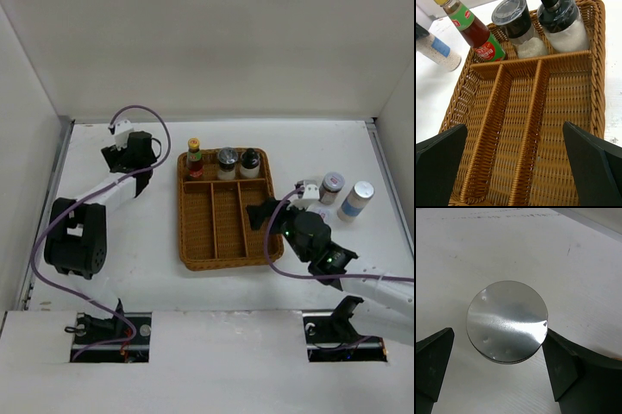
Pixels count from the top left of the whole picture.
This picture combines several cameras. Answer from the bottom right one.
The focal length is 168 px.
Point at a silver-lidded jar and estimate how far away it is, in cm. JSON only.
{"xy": [507, 320], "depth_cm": 11.9}
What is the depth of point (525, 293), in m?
0.12
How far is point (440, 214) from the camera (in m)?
0.31
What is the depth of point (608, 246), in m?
0.30
